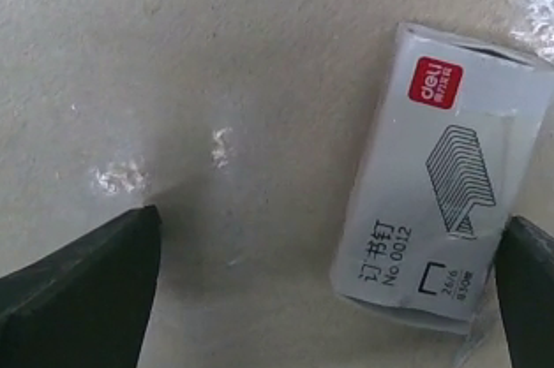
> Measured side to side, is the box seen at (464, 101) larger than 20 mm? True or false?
true
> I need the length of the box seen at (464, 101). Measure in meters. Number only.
0.058
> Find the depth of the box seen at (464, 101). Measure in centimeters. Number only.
12.7
